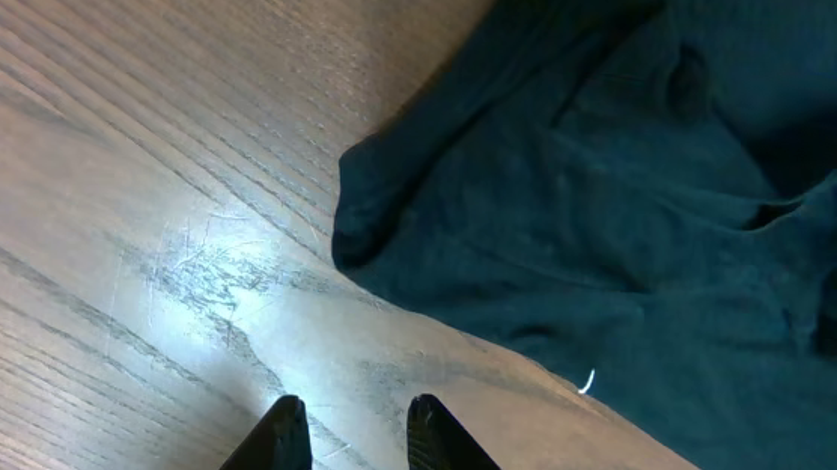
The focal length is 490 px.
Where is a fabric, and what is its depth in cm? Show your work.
Location: (568, 216)
Edges: (565, 376), (730, 80)
Size in the image = √((730 - 565)² + (376 - 80)²) = 339 px
Actual size ≈ 14.0 cm
Distance = focal length · actual size / size in the image = 490 · 14.0 / 339 = 20.2 cm
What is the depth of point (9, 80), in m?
0.189
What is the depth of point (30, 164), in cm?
19.7
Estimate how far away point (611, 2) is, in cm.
18.6
